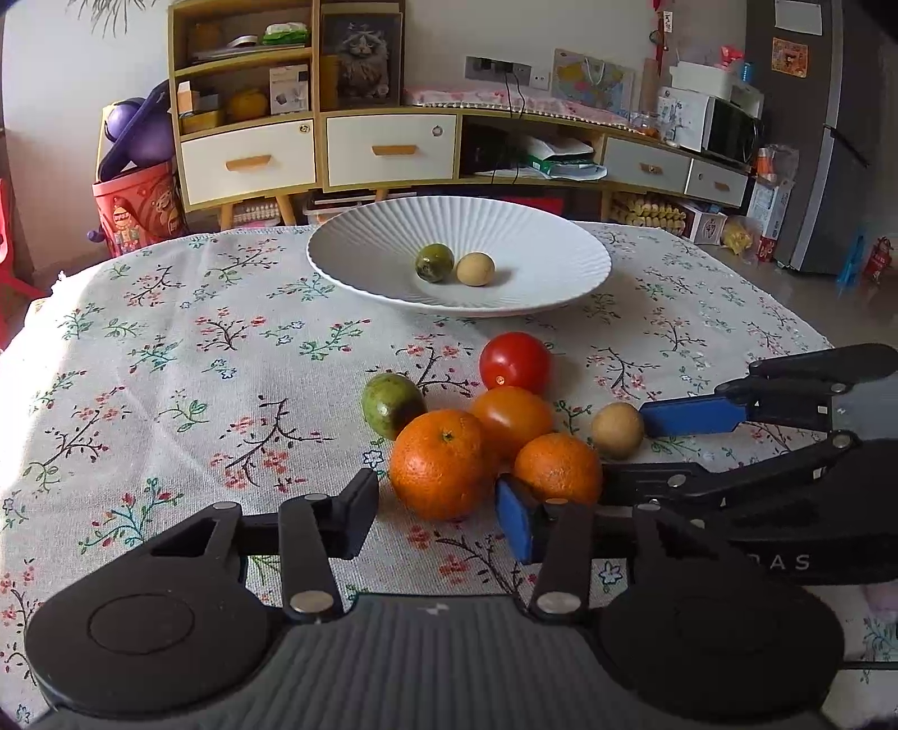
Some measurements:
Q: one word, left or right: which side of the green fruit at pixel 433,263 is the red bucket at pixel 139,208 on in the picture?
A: left
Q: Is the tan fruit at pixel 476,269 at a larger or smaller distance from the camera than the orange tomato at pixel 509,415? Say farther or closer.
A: farther
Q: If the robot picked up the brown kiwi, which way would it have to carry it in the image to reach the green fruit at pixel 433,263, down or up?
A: up
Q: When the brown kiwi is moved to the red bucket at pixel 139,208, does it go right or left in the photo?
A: left
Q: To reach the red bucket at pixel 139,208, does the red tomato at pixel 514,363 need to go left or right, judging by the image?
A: left
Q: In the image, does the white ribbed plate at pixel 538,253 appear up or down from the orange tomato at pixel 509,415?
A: up
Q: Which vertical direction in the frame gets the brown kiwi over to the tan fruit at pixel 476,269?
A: up
